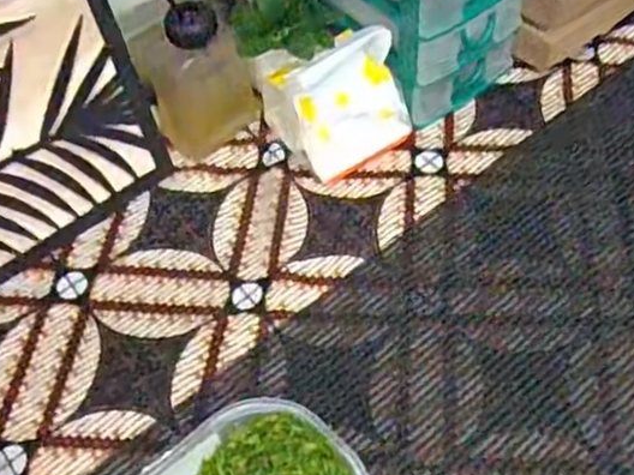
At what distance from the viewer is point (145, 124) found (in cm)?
72.1

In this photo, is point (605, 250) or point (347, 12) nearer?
point (605, 250)

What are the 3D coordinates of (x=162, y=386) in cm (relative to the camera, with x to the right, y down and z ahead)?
(-11.6, 11.3, 60.7)

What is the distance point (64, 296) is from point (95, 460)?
6.10 inches

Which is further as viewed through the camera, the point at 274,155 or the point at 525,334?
the point at 274,155

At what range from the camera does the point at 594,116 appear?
760 mm

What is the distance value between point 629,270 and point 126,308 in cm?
41.2

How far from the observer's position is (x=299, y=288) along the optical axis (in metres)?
0.65

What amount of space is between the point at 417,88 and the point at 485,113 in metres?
0.08

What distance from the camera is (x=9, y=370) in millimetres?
631

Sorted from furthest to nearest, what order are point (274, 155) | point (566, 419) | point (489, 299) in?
point (274, 155) → point (489, 299) → point (566, 419)

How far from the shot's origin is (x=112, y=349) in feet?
2.09

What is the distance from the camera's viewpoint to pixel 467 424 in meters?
0.56

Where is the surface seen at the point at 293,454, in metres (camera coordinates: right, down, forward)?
(-0.015, 0.139, 0.508)

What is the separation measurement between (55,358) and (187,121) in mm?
245

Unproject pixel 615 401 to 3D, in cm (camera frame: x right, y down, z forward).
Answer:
(21.7, 11.9, 57.0)

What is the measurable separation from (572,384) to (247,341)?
0.25 metres

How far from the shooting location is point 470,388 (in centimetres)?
58.3

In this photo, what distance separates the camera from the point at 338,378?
0.60 meters

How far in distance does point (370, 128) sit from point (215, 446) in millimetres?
326

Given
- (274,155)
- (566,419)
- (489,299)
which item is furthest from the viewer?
(274,155)

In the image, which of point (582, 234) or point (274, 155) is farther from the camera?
point (274, 155)

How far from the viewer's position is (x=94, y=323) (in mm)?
654
